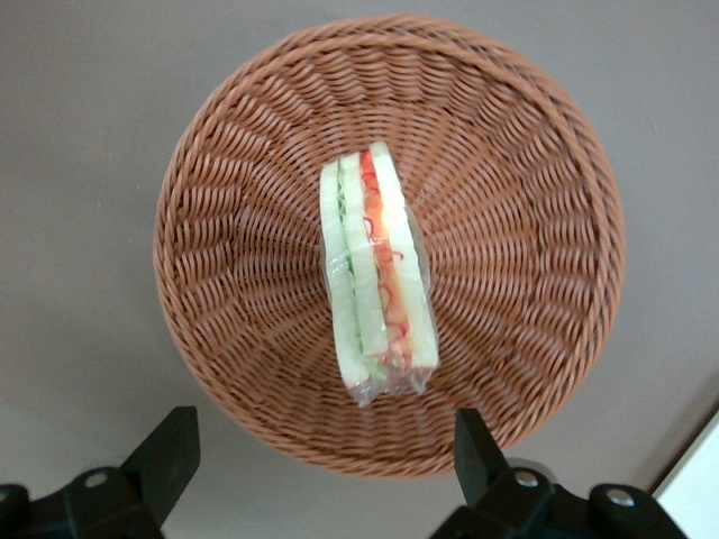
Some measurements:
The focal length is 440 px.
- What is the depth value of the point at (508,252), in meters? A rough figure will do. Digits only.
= 0.30
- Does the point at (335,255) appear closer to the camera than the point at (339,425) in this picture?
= yep
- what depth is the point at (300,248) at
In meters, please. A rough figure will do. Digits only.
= 0.31
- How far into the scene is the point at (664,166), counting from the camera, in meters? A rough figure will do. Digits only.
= 0.30
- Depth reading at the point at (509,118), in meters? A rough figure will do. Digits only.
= 0.27
